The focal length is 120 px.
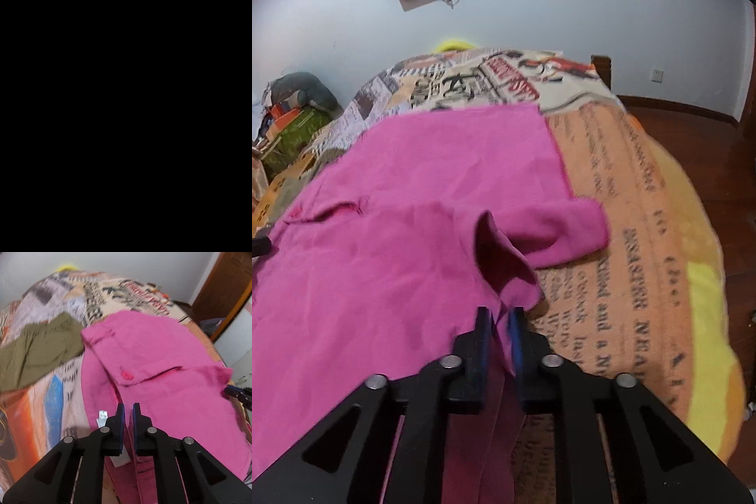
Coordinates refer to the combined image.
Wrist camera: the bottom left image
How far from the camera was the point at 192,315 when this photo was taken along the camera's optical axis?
1.671 m

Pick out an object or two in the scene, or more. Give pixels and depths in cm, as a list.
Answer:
- printed bedcover (38,407): 17.0 cm
- olive green garment (32,356): 22.7 cm

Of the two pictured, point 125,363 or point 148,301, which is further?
point 148,301

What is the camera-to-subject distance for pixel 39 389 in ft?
0.638

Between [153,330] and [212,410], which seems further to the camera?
[153,330]

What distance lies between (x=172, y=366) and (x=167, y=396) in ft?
0.188

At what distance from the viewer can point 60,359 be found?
0.809 ft

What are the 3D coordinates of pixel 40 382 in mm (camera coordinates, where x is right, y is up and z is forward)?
(-187, -10, 209)

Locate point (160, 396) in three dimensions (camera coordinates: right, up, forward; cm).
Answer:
(4.7, -2.5, 15.8)

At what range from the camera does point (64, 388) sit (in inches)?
6.88

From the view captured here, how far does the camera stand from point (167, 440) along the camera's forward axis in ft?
0.214

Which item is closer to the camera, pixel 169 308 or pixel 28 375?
pixel 28 375

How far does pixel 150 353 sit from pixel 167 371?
43 mm

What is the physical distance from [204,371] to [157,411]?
0.147 m

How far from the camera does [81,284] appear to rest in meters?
0.359

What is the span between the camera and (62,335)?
10.78 inches

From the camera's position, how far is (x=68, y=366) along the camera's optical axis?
8.38 inches

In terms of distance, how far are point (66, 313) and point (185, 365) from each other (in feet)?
1.170
